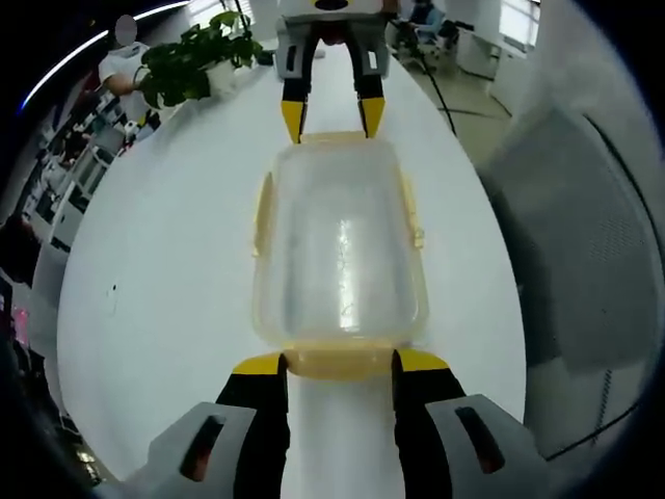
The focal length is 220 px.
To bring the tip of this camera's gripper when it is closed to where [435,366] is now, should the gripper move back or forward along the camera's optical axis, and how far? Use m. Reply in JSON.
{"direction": "back", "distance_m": 0.043}

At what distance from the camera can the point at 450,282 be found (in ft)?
0.637

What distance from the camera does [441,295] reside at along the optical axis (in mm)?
190

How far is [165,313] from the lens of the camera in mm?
207

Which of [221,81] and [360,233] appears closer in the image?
[360,233]

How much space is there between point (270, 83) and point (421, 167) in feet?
1.577

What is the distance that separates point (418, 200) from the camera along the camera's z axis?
0.237 m

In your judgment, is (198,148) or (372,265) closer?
(372,265)

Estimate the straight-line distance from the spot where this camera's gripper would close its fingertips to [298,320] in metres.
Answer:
0.065

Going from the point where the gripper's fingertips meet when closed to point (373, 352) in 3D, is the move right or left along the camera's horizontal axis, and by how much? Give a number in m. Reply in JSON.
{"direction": "right", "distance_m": 0.023}

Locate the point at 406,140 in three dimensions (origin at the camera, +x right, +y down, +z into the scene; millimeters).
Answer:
(101, -160, 283)

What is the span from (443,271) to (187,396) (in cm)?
31.1

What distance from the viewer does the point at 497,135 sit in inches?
57.21

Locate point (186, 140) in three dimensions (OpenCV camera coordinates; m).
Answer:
(-0.352, -0.255, 0.375)

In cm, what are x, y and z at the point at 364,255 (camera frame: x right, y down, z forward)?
(2.4, 0.4, 20.3)

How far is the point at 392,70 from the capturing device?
421mm

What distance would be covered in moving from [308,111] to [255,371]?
402 mm

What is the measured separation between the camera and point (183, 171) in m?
0.320

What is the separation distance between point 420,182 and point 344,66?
481 mm

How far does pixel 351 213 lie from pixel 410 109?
265mm

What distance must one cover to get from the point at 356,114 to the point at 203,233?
30.2cm

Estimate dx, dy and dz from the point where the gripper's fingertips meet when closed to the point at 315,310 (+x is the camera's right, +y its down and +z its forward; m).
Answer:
(-0.017, 0.001, 0.061)

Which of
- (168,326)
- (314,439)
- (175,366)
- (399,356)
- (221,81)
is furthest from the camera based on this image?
(221,81)

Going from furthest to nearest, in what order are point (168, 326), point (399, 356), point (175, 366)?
1. point (168, 326)
2. point (175, 366)
3. point (399, 356)

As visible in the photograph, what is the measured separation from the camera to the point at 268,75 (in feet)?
1.594

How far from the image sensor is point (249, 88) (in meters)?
0.451

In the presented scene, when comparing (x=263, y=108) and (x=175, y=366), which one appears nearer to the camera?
(x=175, y=366)
